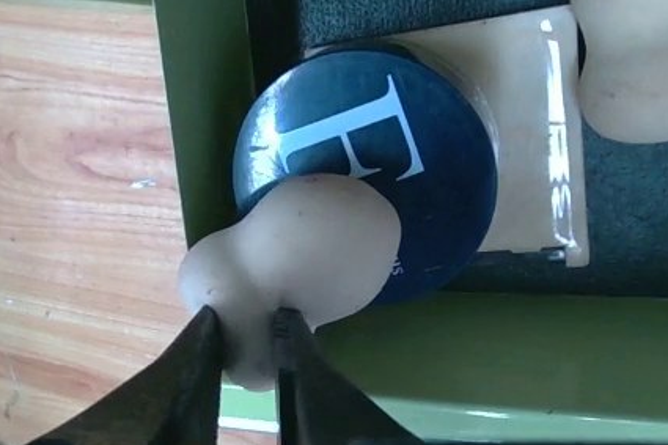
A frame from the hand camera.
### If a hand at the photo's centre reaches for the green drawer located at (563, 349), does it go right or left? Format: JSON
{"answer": "right"}

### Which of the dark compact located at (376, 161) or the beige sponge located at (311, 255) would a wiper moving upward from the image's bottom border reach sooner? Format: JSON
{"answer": "the beige sponge"}

